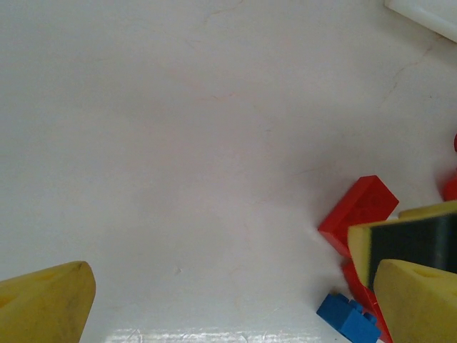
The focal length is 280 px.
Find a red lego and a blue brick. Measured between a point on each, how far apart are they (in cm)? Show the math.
Red lego: pixel (368, 203), depth ≈ 22.5 cm
Blue brick: pixel (340, 312), depth ≈ 20.8 cm
Offset in the image plane ≈ 8.5 cm
Depth offset = 22.5 − 20.8 = 1.7 cm
Straight-line distance = √(offset in the image plane² + depth offset²) = √(8.5² + 1.7²) = 8.7 cm
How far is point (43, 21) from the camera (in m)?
0.198
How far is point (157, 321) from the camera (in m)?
0.196
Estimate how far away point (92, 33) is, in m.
0.205
